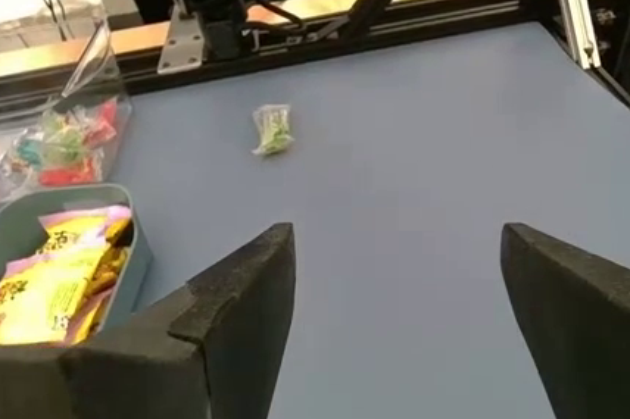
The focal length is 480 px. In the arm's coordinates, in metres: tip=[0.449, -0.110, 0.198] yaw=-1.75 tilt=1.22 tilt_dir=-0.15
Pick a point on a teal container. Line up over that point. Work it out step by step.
Teal container: at (13, 237)
Where the gripper would land: below the image
Gap right in the image ≈ -0.277 m
Gap up in the image ≈ 0.162 m
Image right, in the arm's axes = (cos(yaw), sin(yaw)) = (cos(-1.75), sin(-1.75)) = (-0.178, -0.984)
Image up, in the arm's axes = (-sin(yaw), cos(yaw)) = (0.984, -0.178)
Move = gap right × image right + gap up × image up = -0.277 × (-0.178, -0.984) + 0.162 × (0.984, -0.178) = (0.209, 0.244) m
New position = tip + move = (0.449, -0.110) + (0.209, 0.244) = (0.658, 0.134) m
Length of the move = √(0.209² + 0.244²) = 0.321 m
Already lined up (within 0.02 m)? 0.321 ≥ 0.02, so no
